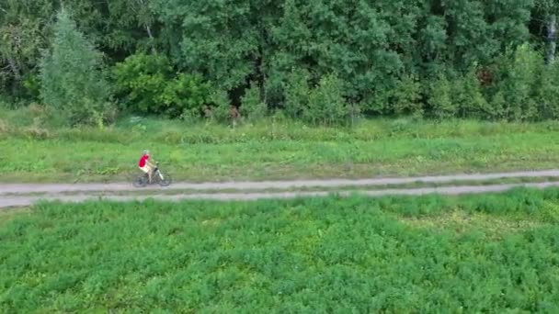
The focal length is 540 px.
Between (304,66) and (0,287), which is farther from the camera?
(304,66)

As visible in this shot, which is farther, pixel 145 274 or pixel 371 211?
pixel 371 211

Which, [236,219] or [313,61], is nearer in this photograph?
[236,219]

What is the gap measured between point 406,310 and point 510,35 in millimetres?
19979

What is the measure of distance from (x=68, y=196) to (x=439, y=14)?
1944cm

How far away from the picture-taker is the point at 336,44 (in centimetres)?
2508

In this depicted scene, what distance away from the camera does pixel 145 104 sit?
26.8m

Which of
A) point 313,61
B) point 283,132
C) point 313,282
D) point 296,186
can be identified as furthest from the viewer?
point 313,61

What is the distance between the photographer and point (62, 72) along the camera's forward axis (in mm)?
25234

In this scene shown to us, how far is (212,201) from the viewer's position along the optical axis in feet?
52.0

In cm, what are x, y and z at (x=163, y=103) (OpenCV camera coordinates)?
(-563, -260, 2631)

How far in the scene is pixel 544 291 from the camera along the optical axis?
1144 cm

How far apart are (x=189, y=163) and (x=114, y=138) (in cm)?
494

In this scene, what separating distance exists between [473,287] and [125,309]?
726 centimetres

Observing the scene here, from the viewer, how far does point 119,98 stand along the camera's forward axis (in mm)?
27812

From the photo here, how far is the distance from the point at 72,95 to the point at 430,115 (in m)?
16.6

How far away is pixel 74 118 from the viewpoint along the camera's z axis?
2452 centimetres

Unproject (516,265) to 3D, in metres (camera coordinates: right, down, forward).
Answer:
(5.37, 2.47, 12.34)

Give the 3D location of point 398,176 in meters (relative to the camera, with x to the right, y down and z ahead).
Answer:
(3.88, 0.64, 17.73)

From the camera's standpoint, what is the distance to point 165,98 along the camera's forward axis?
2588 centimetres

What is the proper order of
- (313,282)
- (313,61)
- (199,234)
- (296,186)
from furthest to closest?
(313,61) > (296,186) > (199,234) > (313,282)

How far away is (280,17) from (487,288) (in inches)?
705

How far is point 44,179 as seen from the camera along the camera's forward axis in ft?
59.1
